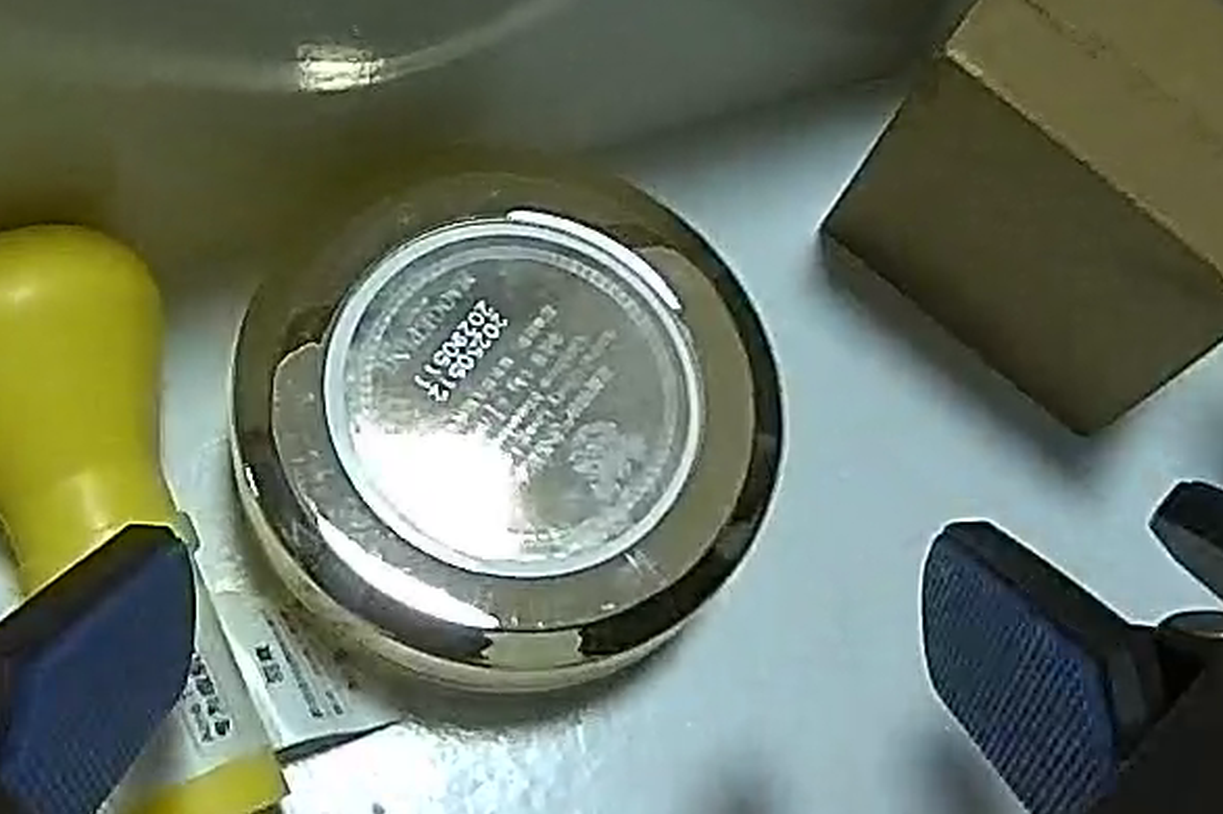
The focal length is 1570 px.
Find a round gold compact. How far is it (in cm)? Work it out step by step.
Pixel: (508, 405)
Endpoints: (234, 429), (779, 429)
Span in pixels = 779 − 234 = 545 px
True span ≈ 7.4 cm
Distance from the camera = focal length × true span ÷ span in pixels = 1570 × 7.4 ÷ 545 = 21.3 cm
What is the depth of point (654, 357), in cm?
21.3
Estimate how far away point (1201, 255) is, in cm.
20.2
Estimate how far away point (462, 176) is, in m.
0.221
